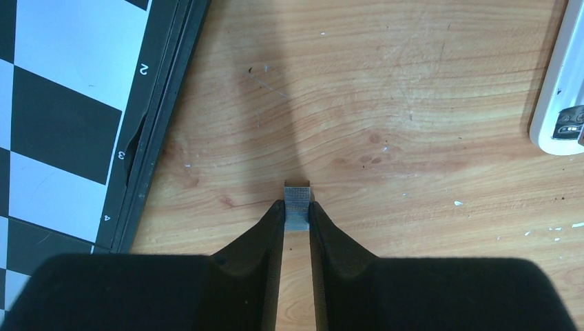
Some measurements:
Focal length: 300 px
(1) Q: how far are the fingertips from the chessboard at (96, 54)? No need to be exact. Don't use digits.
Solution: ten centimetres
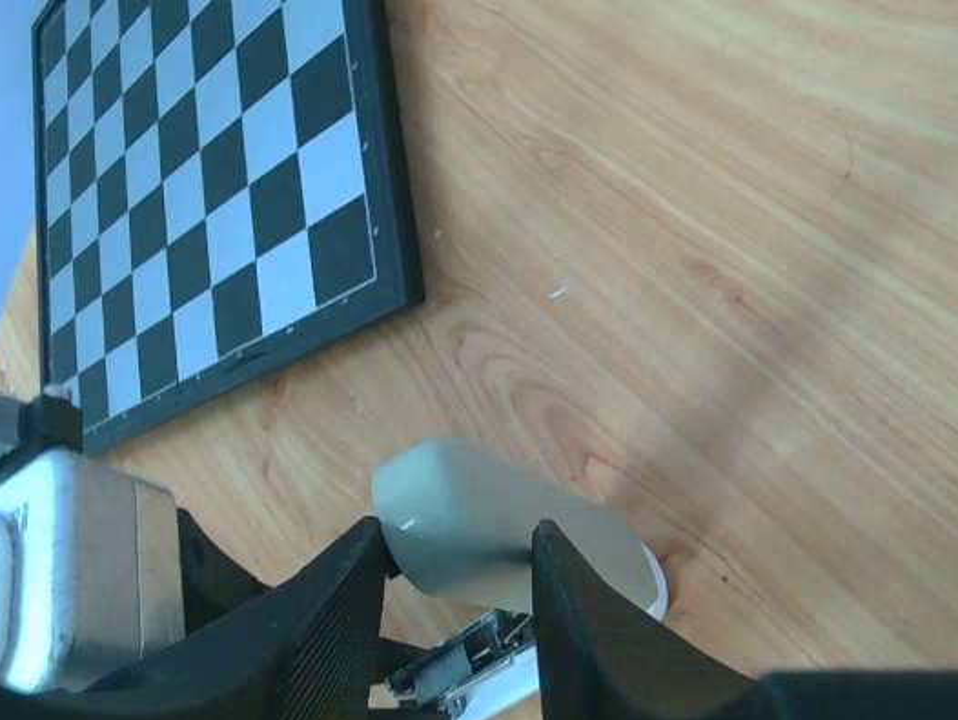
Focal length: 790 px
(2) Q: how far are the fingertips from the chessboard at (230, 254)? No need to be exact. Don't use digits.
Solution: twenty-six centimetres
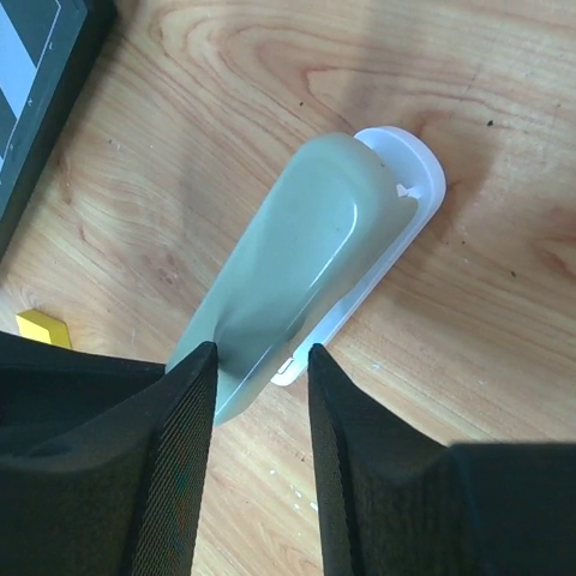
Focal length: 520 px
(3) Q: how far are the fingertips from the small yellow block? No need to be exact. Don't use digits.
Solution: twenty-five centimetres
